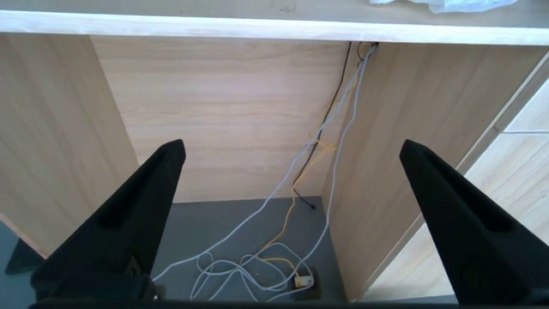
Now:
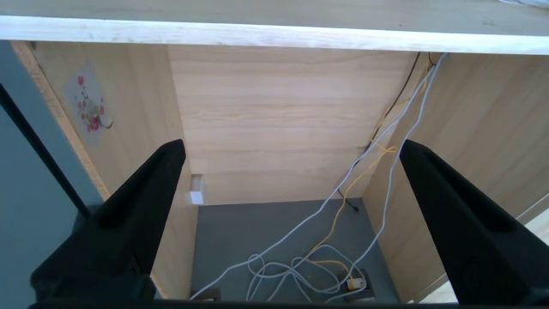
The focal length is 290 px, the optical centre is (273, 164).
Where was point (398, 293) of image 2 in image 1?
[345, 291]
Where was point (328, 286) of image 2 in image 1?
[274, 283]
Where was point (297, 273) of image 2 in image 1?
[244, 270]
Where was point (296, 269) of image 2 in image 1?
[244, 266]
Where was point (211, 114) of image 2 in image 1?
[150, 111]
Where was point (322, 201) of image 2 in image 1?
[280, 199]
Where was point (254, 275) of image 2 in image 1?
[201, 272]
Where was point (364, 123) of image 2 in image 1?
[307, 120]
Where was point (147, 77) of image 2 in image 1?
[50, 72]
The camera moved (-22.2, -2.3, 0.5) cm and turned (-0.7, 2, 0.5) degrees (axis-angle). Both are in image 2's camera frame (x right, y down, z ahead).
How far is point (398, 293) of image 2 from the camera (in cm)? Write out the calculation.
Same point in image 1: (345, 291)
Lens distortion: small
With the camera's turn undone = (345, 291) rotated by (0.7, -2, -0.5) degrees = (335, 285)
Disparity in x = 335 - 398 = -63 px
Pixels from centre = 335 - 273 = 62 px
Depth = (focal length * move right - pixels from centre * move ahead) / disparity = (290 * (-22.2) - 62 * 0.5) / (-63) = (-6438 - 31) / (-63) = -6469 / (-63) = 102.7 cm
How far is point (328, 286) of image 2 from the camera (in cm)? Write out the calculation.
Same point in image 1: (274, 283)
Lens distortion: small
With the camera's turn undone = (274, 283) rotated by (0.7, -2, -0.5) degrees = (265, 279)
Disparity in x = 265 - 328 = -63 px
Pixels from centre = 265 - 273 = -8 px
Depth = (focal length * move right - pixels from centre * move ahead) / disparity = (290 * (-22.2) - (-8) * 0.5) / (-63) = (-6438 - (-4)) / (-63) = -6434 / (-63) = 102.1 cm
